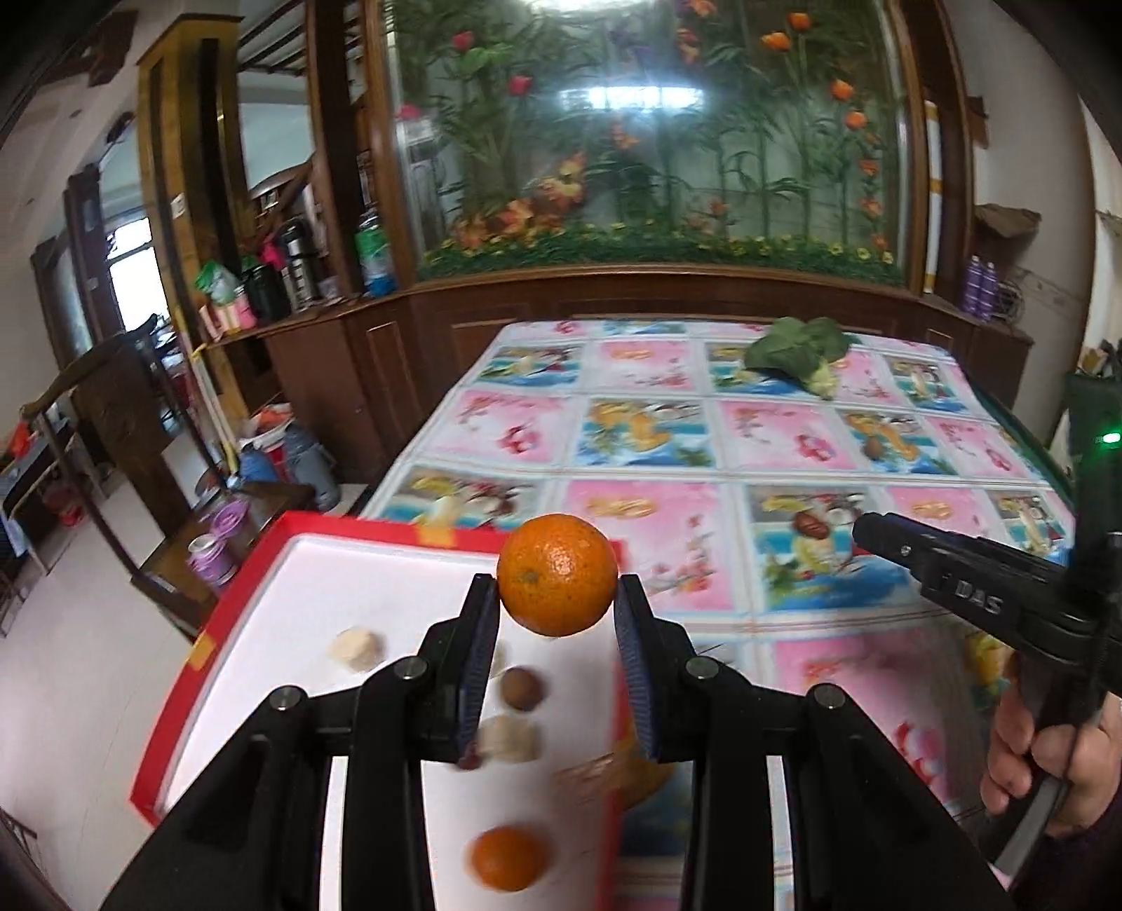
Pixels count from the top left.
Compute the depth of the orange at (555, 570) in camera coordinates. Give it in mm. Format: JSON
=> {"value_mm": 105}
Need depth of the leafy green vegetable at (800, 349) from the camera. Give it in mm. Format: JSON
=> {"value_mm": 424}
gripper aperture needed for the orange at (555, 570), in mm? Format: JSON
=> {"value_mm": 31}
